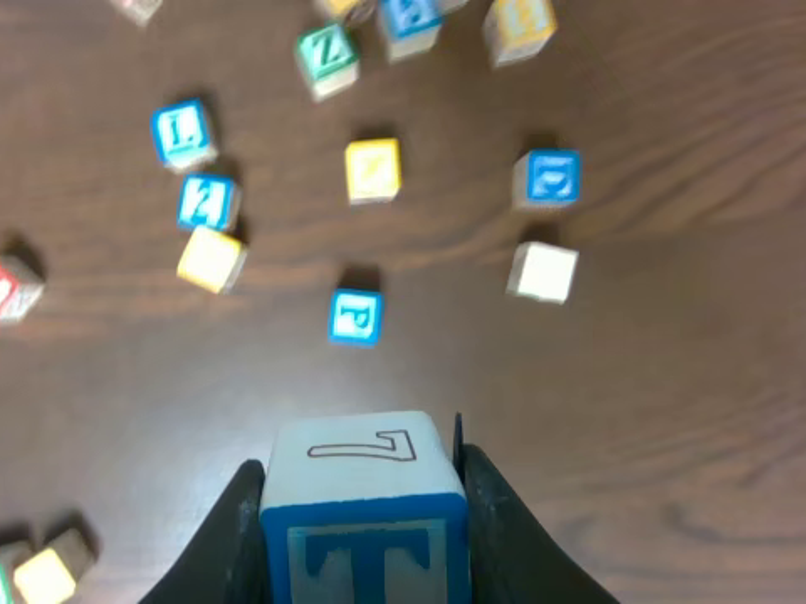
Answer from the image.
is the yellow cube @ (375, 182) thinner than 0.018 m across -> nope
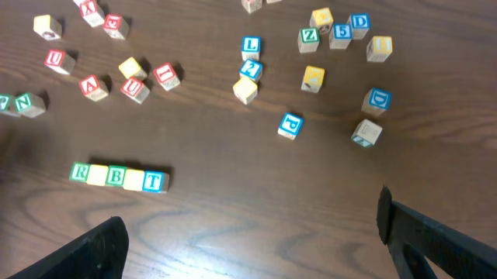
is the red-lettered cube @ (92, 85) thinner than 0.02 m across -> nope
